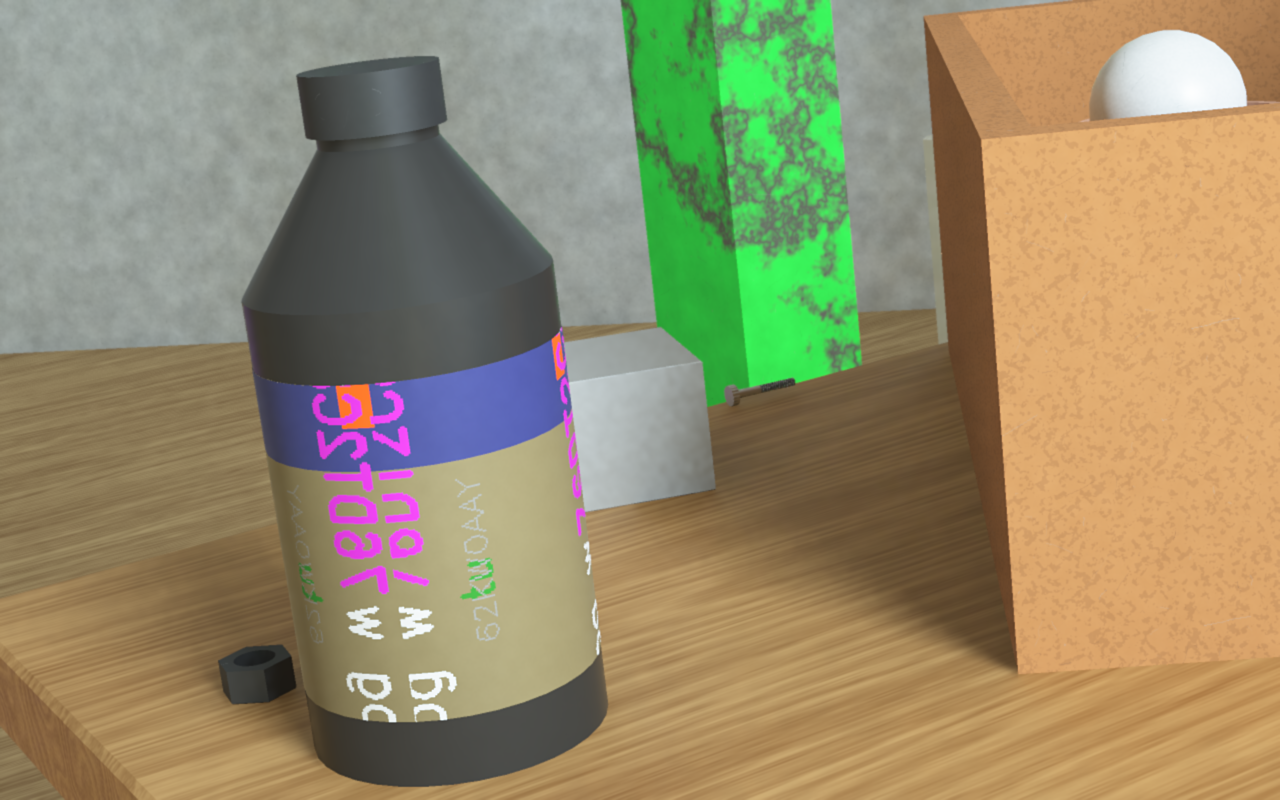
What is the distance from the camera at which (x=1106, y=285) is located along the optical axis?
1.436ft

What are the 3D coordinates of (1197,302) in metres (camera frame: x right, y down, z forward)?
(0.117, -0.021, 0.437)

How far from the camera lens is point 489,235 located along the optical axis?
428 millimetres

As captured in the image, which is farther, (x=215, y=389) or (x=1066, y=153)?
(x=215, y=389)

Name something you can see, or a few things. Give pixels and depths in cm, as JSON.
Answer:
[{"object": "bottle", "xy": [421, 449], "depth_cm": 42.1}]

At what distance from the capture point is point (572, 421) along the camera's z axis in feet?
1.48

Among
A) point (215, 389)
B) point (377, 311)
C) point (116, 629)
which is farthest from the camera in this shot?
point (215, 389)

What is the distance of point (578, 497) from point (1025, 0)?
3.57m

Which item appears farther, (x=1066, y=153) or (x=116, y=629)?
(x=116, y=629)

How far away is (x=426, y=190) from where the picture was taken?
1.392 feet

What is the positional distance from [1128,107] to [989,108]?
0.343 feet

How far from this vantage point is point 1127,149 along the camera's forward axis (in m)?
0.43

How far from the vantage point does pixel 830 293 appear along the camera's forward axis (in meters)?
1.96

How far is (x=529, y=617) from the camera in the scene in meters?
0.44

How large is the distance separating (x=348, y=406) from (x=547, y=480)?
46 millimetres

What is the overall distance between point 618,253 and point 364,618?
149.40 inches

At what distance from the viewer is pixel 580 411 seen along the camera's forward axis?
0.60 meters

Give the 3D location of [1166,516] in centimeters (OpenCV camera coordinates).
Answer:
(11.4, 2.5, 45.0)
